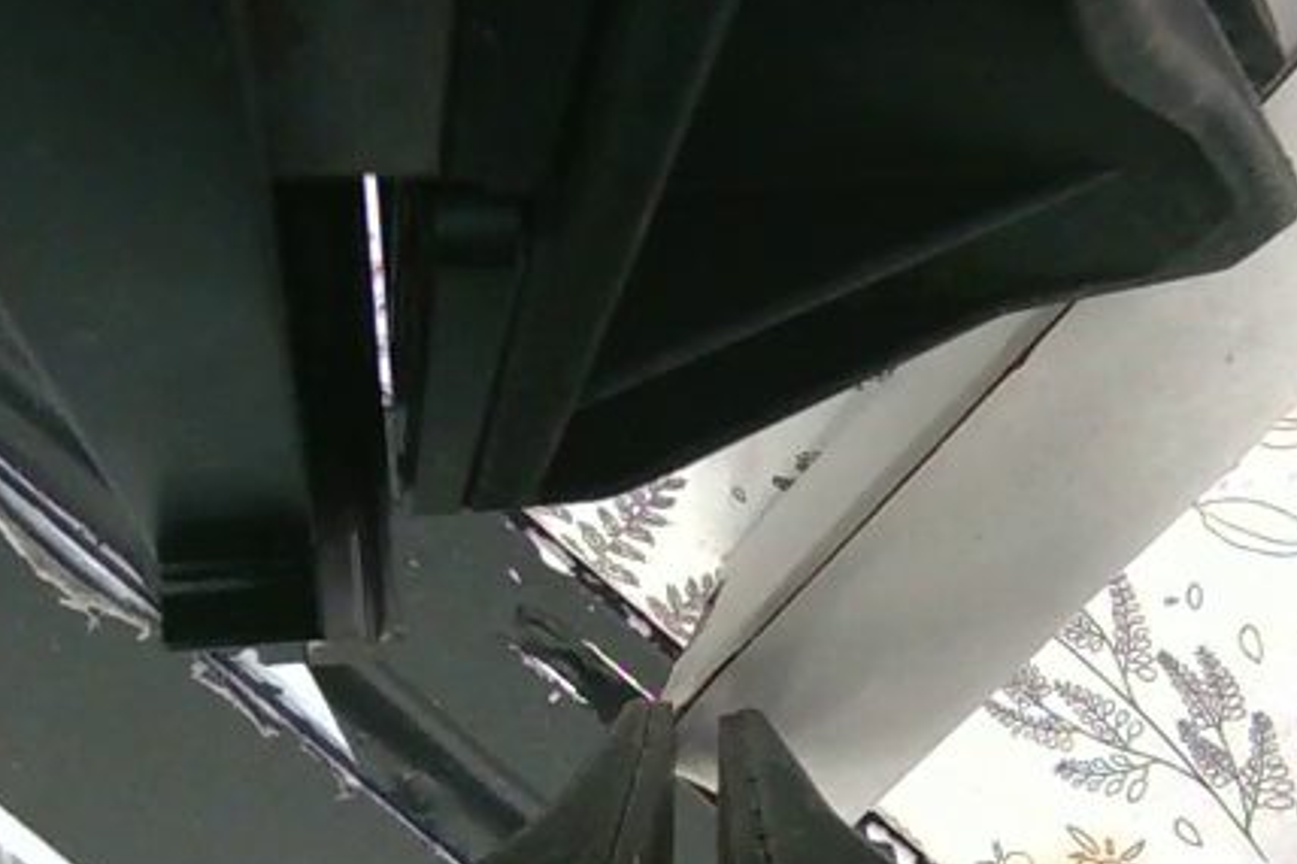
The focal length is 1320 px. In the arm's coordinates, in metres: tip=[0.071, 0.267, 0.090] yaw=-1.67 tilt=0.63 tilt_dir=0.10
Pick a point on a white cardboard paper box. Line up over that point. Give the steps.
White cardboard paper box: pixel (998, 486)
Going straight down, the gripper lands at: (701, 727)
Offset right in the image: about 0.033 m
Offset up in the image: about 0.027 m
Image right, in the arm's axes = (cos(yaw), sin(yaw)) = (cos(-1.67), sin(-1.67)) = (-0.099, -0.995)
Image up, in the arm's axes = (-sin(yaw), cos(yaw)) = (0.995, -0.099)
Move = offset right * image right + offset up * image up = 0.033 * (-0.099, -0.995) + 0.027 * (0.995, -0.099) = (0.024, -0.036) m
Target = tip + move = (0.071, 0.267) + (0.024, -0.036) = (0.095, 0.231) m
Length of the move = sqrt(0.024^2 + (-0.036)^2) = 0.043 m
Lined up to begin with (within 0.02 m)? 0.043 >= 0.02, so no
